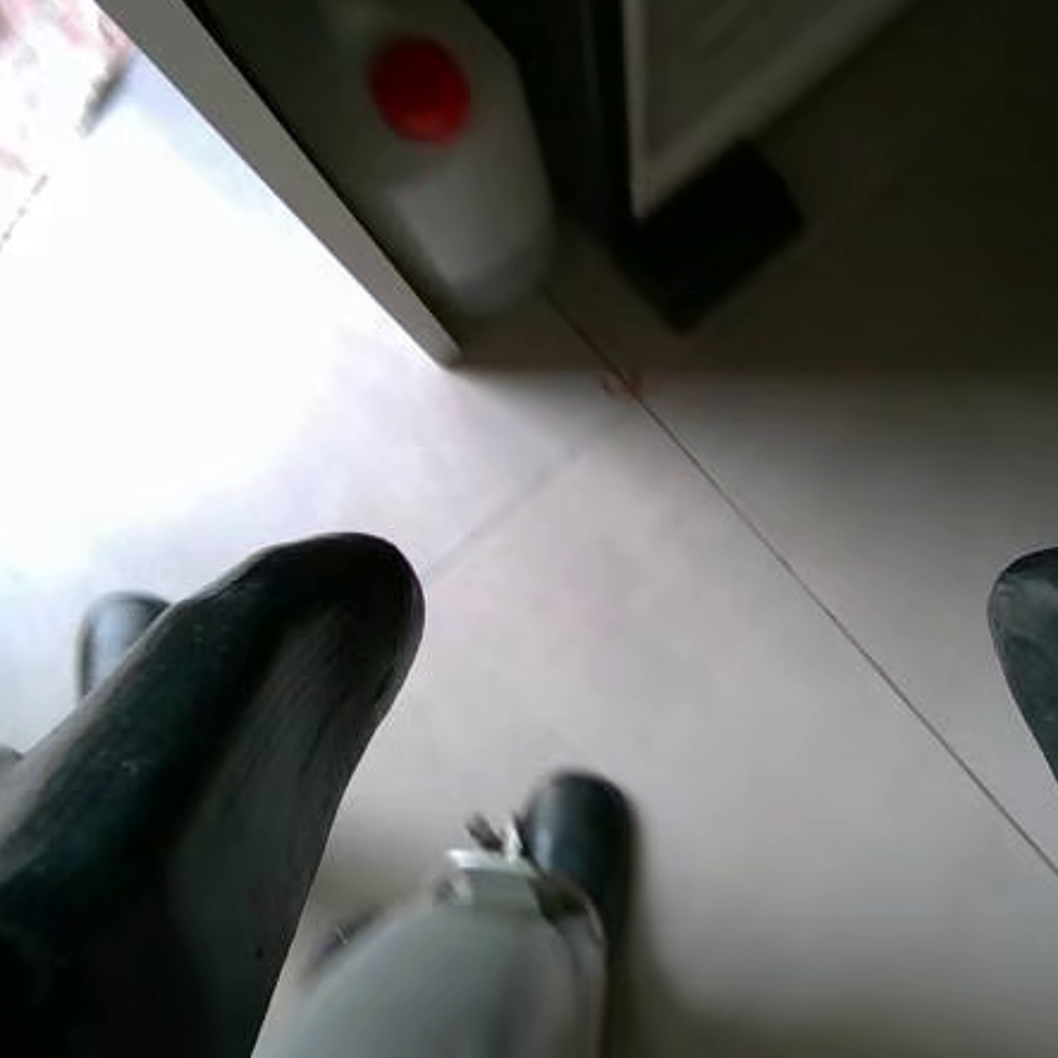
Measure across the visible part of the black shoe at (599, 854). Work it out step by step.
Real size ~ 9.2 cm
Edges: (542, 782), (631, 895)
Apparent size = sqrt((631 - 542)**2 + (895 - 782)**2) = 144 px
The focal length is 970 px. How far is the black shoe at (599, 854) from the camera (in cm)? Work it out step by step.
Depth = focal length * real size / apparent size = 970 * 9.2 / 144 = 62.0 cm
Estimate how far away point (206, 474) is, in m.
0.67
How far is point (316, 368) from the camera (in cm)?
67.5
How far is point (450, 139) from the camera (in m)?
0.47
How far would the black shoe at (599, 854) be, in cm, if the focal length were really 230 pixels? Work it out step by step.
Depth = focal length * real size / apparent size = 230 * 9.2 / 144 = 14.7 cm
